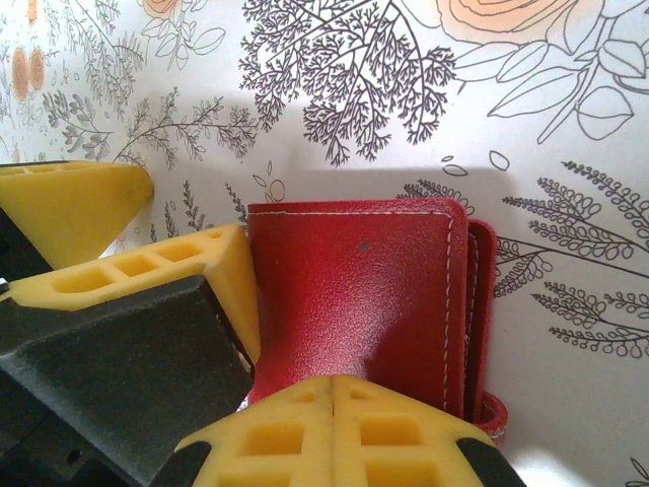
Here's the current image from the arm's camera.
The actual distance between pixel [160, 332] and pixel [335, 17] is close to ten centimetres.
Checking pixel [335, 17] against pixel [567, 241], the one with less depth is pixel [567, 241].
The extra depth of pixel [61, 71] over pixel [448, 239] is seventeen centimetres.
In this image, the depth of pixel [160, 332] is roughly eight centimetres.
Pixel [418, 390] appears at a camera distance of nine centimetres.
